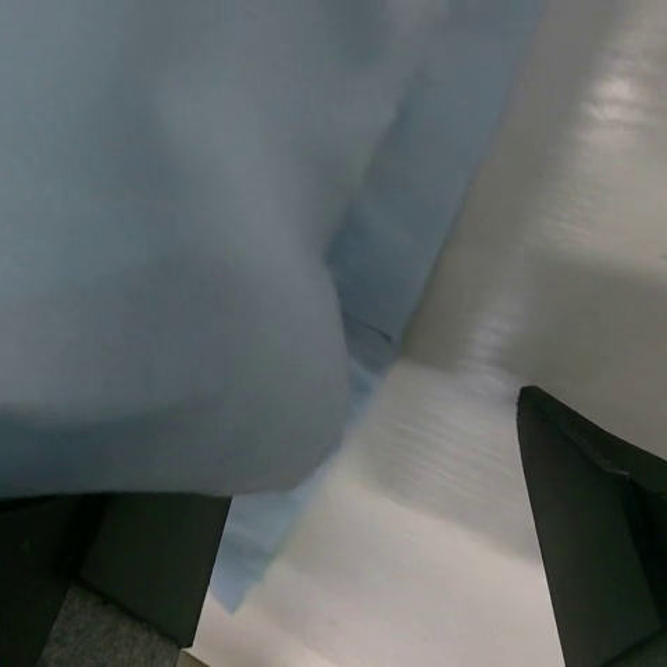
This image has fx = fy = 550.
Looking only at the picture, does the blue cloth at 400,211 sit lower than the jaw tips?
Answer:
No.
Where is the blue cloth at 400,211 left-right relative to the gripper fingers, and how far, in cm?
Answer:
0.5 centimeters to the right.
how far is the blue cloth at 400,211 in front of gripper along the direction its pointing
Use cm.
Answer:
3.2 centimeters or so.
